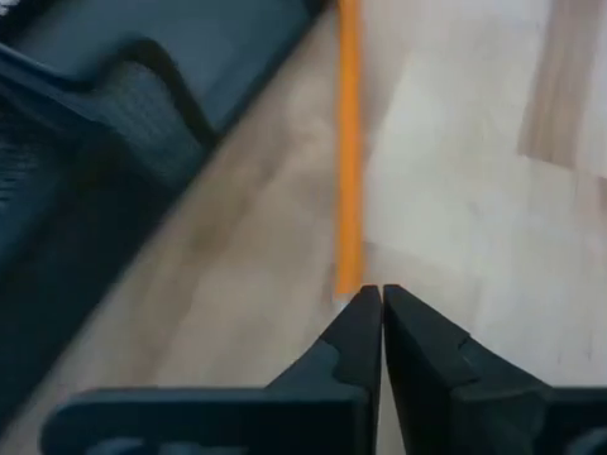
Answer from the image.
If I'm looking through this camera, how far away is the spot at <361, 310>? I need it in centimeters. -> 8.6 cm.
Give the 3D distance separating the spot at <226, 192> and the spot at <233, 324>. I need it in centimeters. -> 4.1 cm.
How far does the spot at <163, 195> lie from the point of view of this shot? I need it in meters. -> 0.128 m.
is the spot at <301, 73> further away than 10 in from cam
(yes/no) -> No.
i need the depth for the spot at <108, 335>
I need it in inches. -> 4.6 in.
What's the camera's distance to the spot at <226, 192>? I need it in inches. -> 5.2 in.
